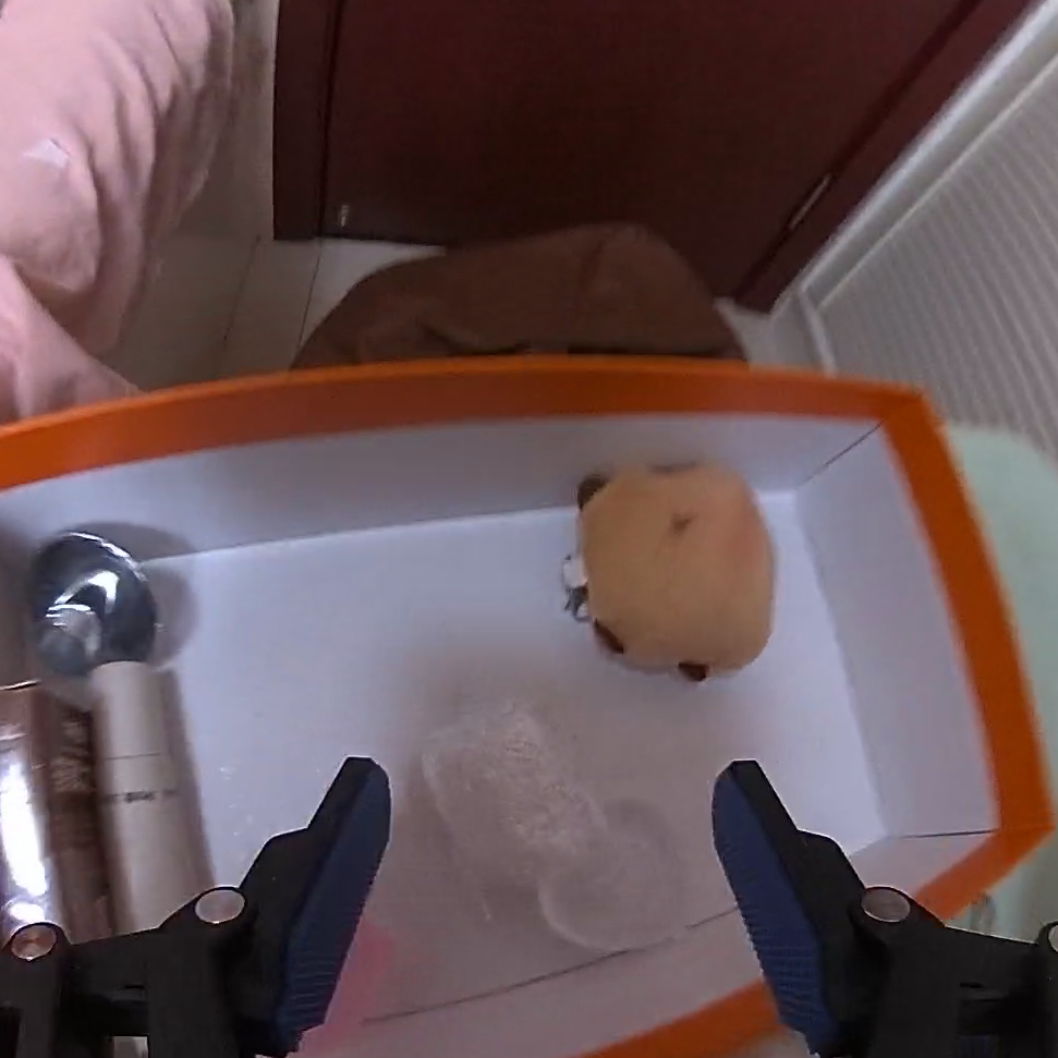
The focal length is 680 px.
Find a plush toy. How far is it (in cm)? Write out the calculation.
Position in the image: (673, 545)
Opposite edges: (673, 468), (681, 673)
Size in pixels = sqrt((681 - 673)^2 + (673 - 468)^2) = 205 px
True size ≈ 5.4 cm
Distance = focal length * true size / size in pixels = 680 * 5.4 / 205 = 17.9 cm
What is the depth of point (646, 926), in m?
0.16
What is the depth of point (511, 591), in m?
0.18
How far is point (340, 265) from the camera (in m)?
0.89
